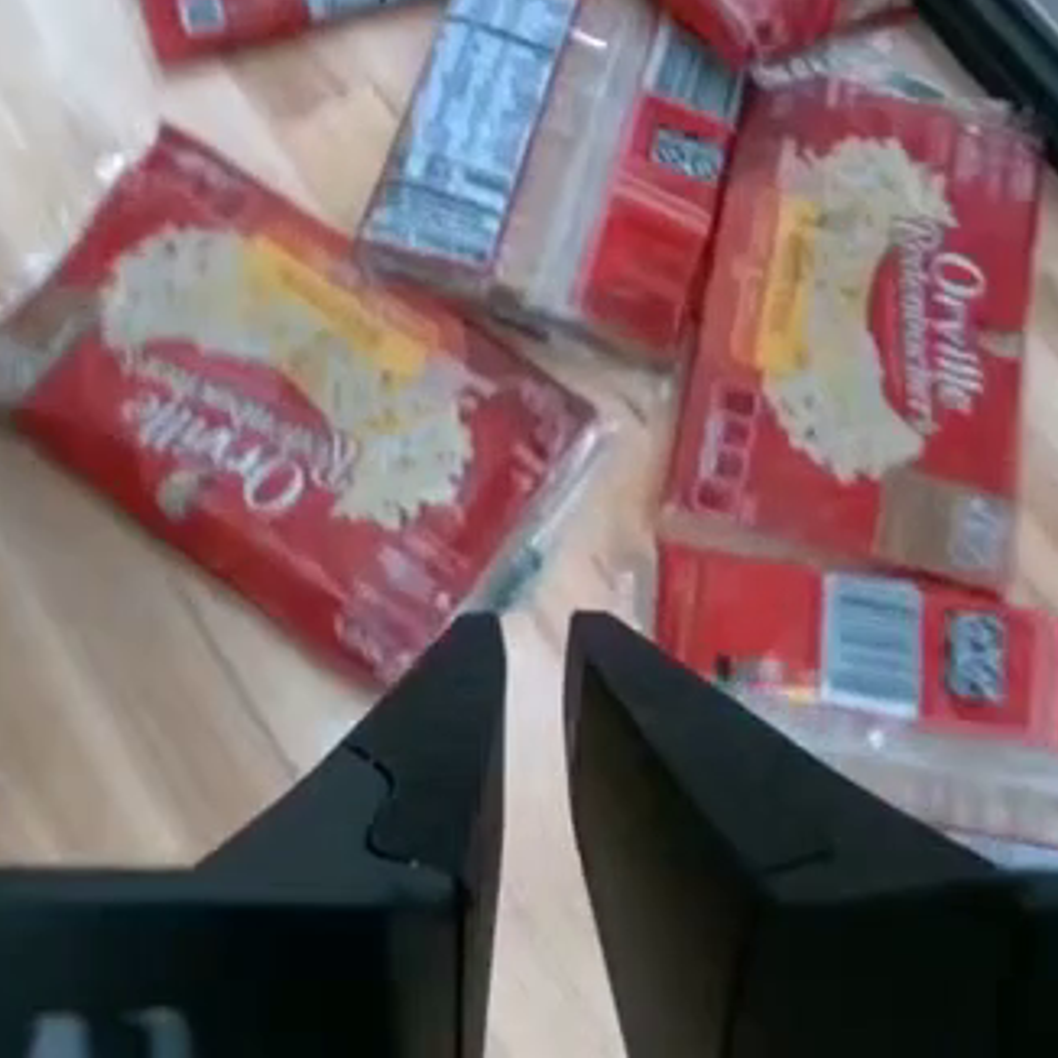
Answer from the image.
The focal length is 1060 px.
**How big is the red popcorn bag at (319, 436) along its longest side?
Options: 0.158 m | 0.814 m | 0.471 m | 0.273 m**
0.158 m

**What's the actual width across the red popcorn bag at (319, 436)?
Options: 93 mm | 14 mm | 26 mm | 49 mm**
93 mm

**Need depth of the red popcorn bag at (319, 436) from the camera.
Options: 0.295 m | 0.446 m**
0.295 m

